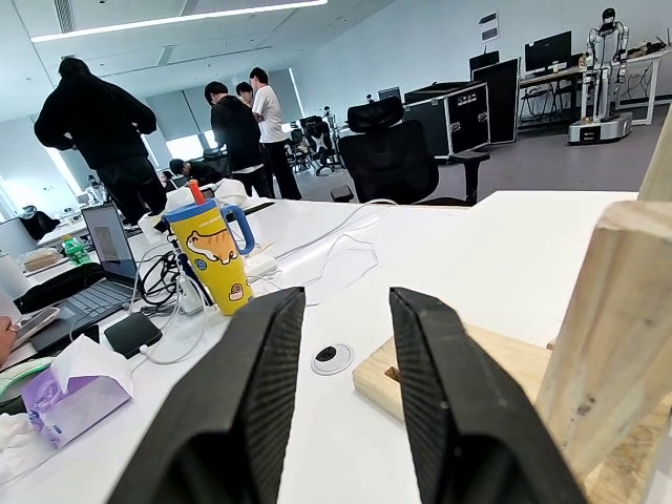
Which of the surface at [280, 316] or the surface at [416, 187] is the shorter distance from the camera? Reply in plain English.
Answer: Out of the surface at [280, 316] and the surface at [416, 187], closest to the camera is the surface at [280, 316].
Which is at less depth: the surface at [495, 222] or the surface at [328, 471]? Reply in plain English.
Answer: Comparing the surface at [495, 222] and the surface at [328, 471], the smaller distance from the camera belongs to the surface at [328, 471].
Depth estimate for the surface at [260, 397], please. Reply in plain English.
Answer: The surface at [260, 397] sits 2.4 in from the camera.
Give the depth of the surface at [20, 275] relative to the camera. Reply in plain English.
Answer: From the viewpoint of this photo, the surface at [20, 275] is 42.8 in away.
